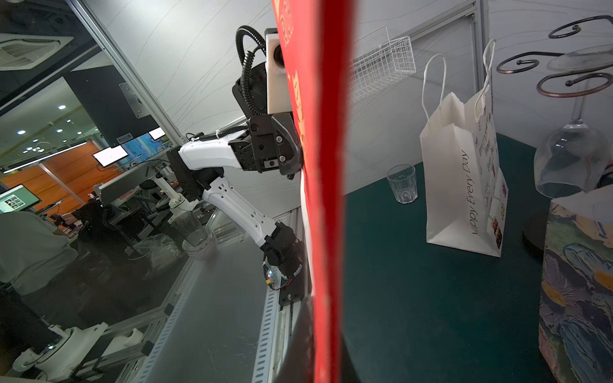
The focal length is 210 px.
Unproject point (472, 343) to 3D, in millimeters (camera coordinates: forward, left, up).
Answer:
(357, -262, -243)

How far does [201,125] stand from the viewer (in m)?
0.746

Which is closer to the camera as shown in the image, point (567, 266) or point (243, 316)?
point (567, 266)

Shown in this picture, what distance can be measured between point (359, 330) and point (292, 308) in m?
0.180

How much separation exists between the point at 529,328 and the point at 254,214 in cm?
55.7

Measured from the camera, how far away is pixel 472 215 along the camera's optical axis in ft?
1.408

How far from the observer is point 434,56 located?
67.3cm

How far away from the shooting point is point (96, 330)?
2.403ft

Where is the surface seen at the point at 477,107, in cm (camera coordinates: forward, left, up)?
(41.9, -31.7, 14.3)

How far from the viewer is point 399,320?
426mm

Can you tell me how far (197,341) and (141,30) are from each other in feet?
2.742

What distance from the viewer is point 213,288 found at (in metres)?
0.724

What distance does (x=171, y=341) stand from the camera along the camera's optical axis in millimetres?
613

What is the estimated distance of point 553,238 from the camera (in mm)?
217

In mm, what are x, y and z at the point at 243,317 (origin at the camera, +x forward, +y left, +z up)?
(581, 192, -329)

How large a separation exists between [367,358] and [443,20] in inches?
33.02

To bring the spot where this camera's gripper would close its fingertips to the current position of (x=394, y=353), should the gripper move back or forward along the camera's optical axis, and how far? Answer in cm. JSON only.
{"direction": "forward", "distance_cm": 29.4}

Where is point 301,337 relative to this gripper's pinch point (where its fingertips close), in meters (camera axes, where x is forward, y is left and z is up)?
(-0.025, 0.005, 0.005)

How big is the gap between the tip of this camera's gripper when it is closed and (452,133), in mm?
413

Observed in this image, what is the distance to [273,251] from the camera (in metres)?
0.557

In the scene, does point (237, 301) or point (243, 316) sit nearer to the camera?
point (243, 316)

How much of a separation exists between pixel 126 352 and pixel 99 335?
0.210 meters

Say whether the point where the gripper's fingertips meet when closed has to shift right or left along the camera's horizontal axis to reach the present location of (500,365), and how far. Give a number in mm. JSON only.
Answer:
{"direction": "right", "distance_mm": 280}

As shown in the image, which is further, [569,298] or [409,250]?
[409,250]

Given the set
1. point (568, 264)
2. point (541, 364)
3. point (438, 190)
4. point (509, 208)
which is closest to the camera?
point (568, 264)

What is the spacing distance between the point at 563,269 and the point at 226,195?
564mm

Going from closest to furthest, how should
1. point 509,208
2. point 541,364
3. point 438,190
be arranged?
point 541,364 → point 438,190 → point 509,208
